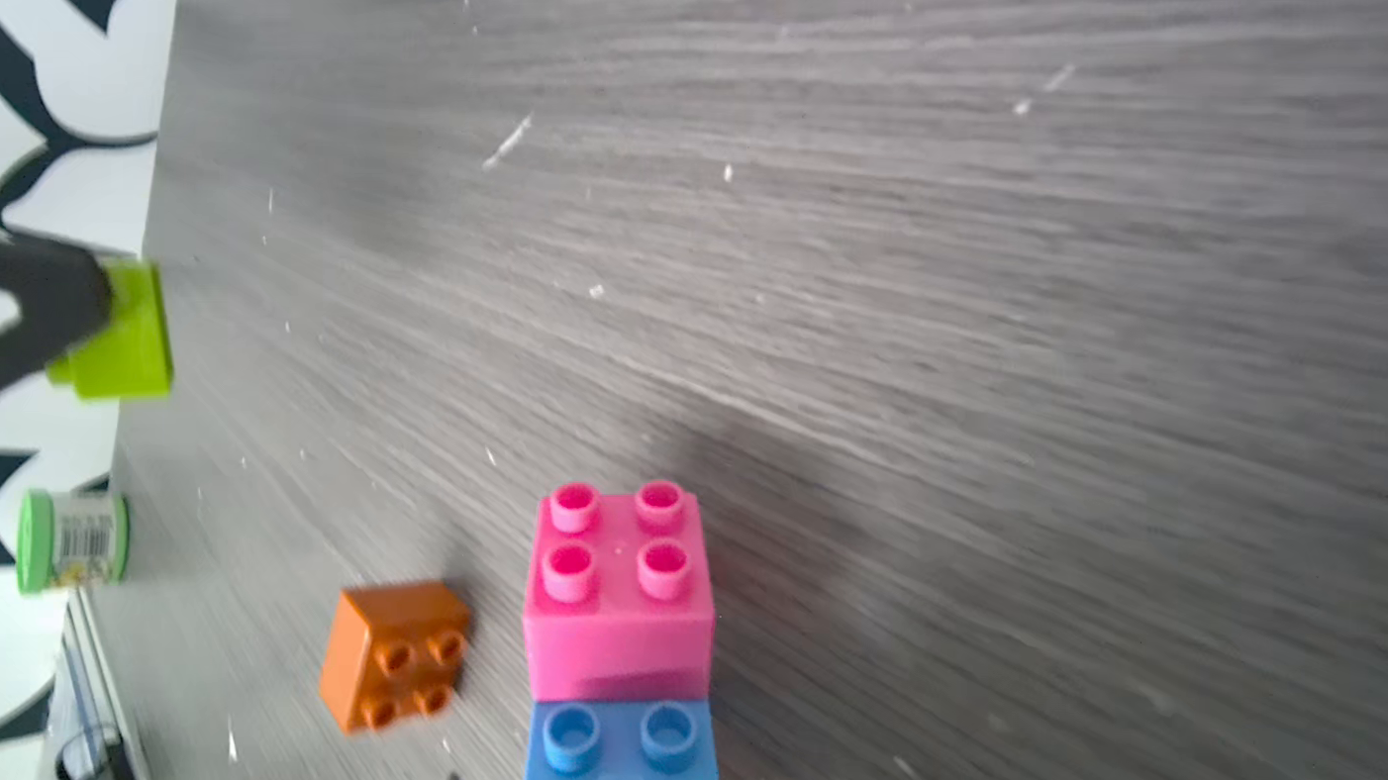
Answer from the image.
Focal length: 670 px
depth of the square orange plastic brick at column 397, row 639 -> Approx. 17.9 cm.
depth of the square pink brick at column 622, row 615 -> Approx. 10.4 cm.
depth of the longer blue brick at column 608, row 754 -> Approx. 10.2 cm.
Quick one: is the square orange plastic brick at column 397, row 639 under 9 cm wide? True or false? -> True.
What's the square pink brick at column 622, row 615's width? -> Approx. 3.0 cm.
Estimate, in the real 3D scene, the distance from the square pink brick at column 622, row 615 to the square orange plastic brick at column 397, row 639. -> Approx. 10.1 cm.
